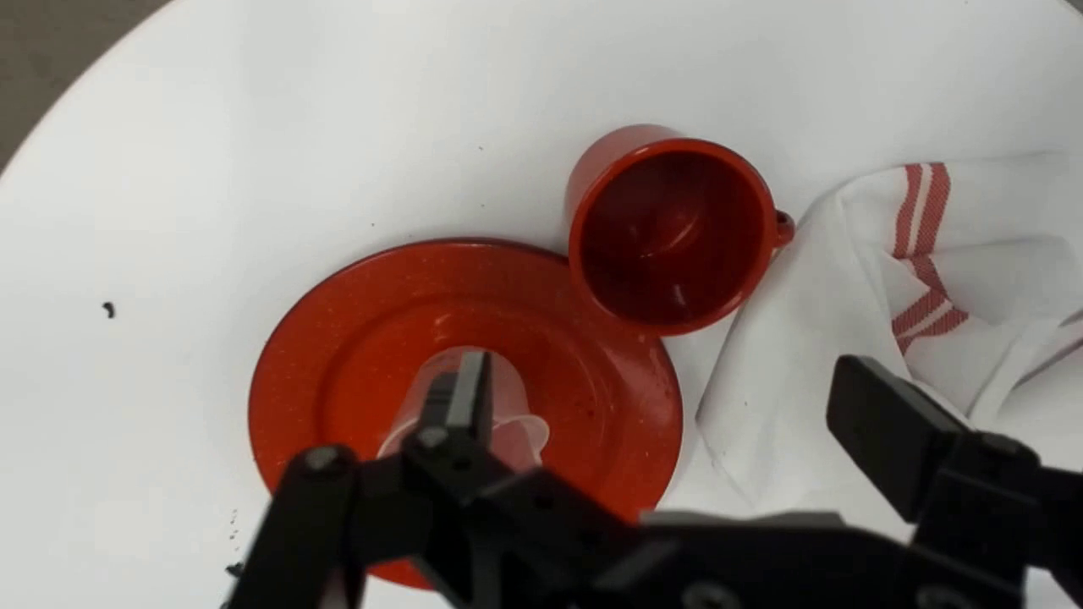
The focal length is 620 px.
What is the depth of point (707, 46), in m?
0.314
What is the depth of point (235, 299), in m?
0.363
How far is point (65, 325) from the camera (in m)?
0.367
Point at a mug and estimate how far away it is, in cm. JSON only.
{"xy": [678, 236], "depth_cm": 33.5}
